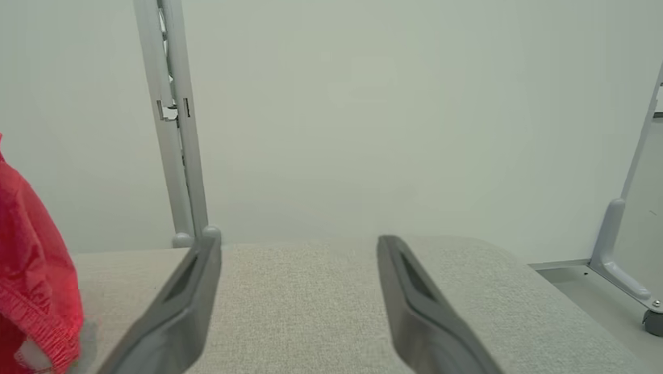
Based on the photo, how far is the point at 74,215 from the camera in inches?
27.30

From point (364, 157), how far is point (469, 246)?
1.129 feet

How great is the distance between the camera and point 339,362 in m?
0.285

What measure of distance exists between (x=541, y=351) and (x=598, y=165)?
741 millimetres

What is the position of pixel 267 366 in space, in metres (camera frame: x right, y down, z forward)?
(-0.046, 0.131, 0.276)

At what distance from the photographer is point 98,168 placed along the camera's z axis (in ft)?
2.220

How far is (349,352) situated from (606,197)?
2.914ft

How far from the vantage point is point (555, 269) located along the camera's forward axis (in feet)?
3.360

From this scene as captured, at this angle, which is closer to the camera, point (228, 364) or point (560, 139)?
point (228, 364)

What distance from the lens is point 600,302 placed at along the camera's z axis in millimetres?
963

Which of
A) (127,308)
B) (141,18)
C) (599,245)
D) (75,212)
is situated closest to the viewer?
(127,308)

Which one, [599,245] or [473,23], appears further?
[599,245]

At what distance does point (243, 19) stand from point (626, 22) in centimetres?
71.2

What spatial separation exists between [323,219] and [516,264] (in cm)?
42.5

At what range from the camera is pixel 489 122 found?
0.822m

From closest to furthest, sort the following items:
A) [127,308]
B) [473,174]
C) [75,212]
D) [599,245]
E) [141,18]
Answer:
[127,308], [141,18], [75,212], [473,174], [599,245]

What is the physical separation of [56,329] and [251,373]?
13.5 centimetres

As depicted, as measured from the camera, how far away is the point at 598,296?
986 millimetres

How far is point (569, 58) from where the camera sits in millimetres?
810

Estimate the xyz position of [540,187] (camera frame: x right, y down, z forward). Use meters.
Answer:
(0.445, 0.004, 0.900)

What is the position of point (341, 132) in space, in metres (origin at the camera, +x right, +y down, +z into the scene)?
(0.018, -0.102, 0.766)

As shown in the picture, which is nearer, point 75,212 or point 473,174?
point 75,212

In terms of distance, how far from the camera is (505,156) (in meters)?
0.855
